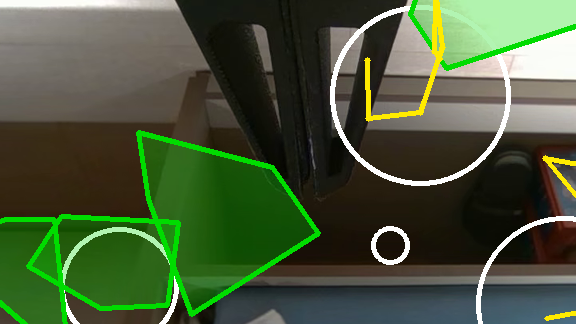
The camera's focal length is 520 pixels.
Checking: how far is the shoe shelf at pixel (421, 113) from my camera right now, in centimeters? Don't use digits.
ninety-four centimetres
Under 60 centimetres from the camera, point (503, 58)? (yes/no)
no
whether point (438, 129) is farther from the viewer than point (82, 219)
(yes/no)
no
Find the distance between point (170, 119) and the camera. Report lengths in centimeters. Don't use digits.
one hundred ten centimetres
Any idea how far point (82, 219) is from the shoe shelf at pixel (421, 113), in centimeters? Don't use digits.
eighty-nine centimetres
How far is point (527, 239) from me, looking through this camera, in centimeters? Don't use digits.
one hundred seven centimetres
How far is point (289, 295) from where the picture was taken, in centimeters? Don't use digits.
seventy-two centimetres
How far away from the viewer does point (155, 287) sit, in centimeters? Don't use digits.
seventy-two centimetres
